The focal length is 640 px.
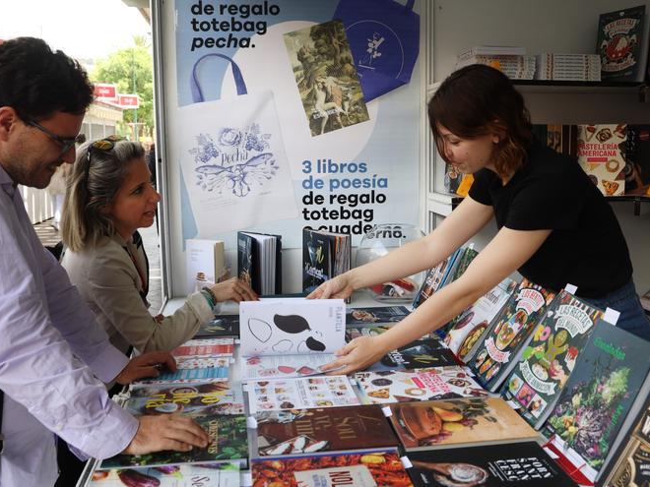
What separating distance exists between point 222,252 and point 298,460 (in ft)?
6.27

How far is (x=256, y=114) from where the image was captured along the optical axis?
3.08 metres

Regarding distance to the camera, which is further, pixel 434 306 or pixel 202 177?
pixel 202 177

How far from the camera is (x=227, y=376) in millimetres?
1842

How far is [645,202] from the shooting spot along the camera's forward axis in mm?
2877

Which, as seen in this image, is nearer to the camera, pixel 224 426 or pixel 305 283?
pixel 224 426

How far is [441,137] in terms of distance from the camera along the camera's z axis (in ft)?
5.72

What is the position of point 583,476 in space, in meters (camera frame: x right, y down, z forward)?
(0.49, 0.44, 1.19)

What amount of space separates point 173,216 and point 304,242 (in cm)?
65

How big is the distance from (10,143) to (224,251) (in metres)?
1.90

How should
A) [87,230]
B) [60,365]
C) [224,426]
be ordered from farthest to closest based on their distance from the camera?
[87,230], [224,426], [60,365]

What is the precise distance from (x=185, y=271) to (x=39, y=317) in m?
2.01

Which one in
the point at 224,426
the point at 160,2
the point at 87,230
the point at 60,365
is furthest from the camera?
the point at 160,2

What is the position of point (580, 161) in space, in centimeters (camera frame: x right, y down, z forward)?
(120, -38, 294)

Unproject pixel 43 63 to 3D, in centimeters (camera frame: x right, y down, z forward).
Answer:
(-55, -35, 126)

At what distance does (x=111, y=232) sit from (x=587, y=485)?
1.51 metres

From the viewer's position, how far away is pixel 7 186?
1316 millimetres

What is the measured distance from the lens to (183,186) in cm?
311

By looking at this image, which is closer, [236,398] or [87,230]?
[236,398]

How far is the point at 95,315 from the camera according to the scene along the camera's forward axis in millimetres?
1859

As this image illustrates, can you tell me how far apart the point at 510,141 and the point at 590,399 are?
2.36 feet

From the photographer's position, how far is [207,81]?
9.98ft

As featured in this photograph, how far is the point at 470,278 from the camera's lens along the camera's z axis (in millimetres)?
1595
